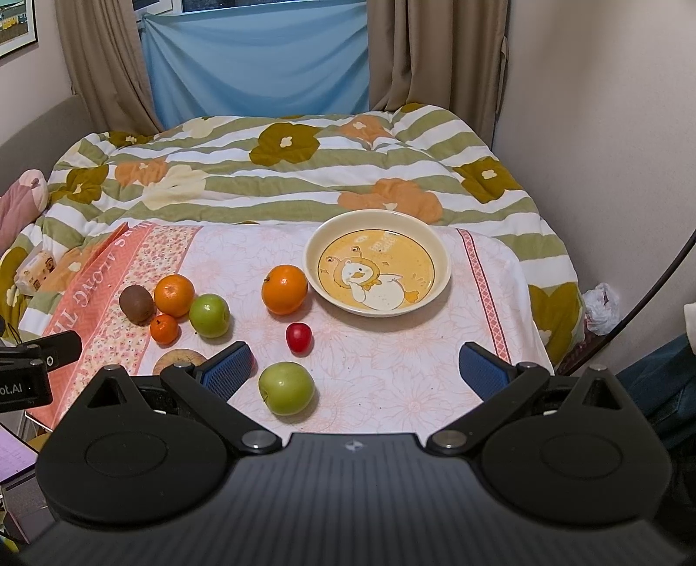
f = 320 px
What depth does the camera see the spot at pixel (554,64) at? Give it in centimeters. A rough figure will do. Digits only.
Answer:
83
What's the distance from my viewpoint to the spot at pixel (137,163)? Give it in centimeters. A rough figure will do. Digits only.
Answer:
101
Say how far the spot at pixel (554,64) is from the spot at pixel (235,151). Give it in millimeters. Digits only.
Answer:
1221
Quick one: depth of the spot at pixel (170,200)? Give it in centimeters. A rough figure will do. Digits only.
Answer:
91
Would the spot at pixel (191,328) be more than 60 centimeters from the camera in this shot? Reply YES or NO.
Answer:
NO
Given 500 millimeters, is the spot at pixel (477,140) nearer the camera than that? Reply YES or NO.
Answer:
NO
